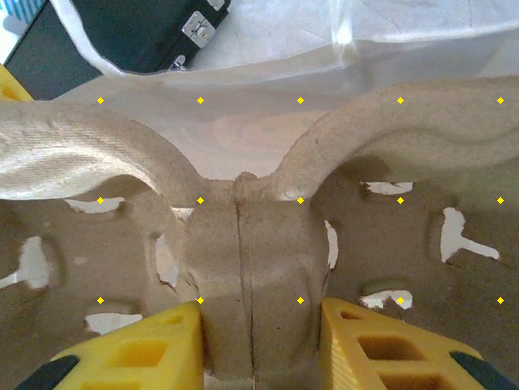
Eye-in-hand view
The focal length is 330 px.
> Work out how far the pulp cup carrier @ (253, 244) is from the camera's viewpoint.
78 mm
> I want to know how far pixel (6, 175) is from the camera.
78 mm
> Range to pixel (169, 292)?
116 mm
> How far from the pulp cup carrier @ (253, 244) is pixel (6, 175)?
61 mm
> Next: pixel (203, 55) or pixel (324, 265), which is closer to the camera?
Pixel (324, 265)
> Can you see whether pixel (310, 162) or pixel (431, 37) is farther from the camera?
Pixel (431, 37)
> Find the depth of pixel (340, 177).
104 mm
